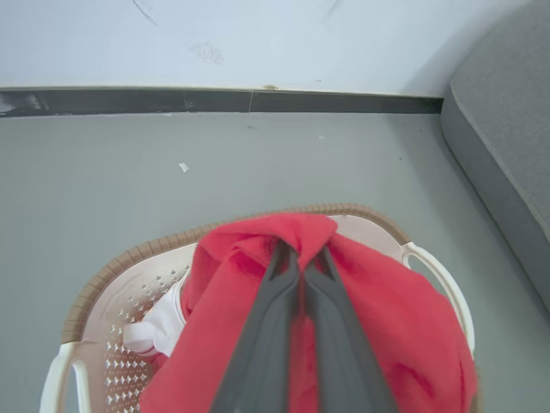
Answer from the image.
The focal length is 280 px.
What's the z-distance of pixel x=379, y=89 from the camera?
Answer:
542 mm
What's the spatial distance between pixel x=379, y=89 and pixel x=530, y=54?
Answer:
249 mm
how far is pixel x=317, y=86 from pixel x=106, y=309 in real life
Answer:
456 mm
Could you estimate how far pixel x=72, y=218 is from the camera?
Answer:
372 mm
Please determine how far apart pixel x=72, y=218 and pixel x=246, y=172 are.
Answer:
232 mm
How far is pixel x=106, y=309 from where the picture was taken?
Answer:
221 mm
